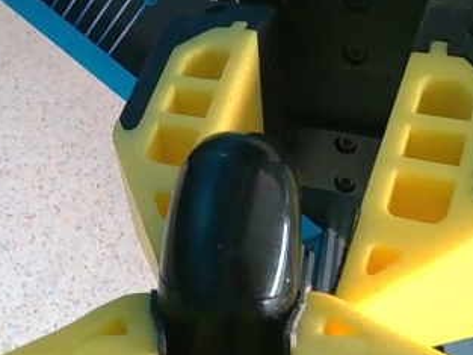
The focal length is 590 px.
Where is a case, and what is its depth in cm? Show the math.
Location: (231, 271)
Endpoints: (159, 274), (301, 296)
Size in the image = sqrt((301 - 159)**2 + (296 - 274)**2) = 144 px
Physical size ~ 2.0 cm
Depth = focal length * physical size / size in the image = 590 * 2.0 / 144 = 8.2 cm
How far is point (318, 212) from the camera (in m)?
0.775
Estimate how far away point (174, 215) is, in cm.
8.5
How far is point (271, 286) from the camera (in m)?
0.078
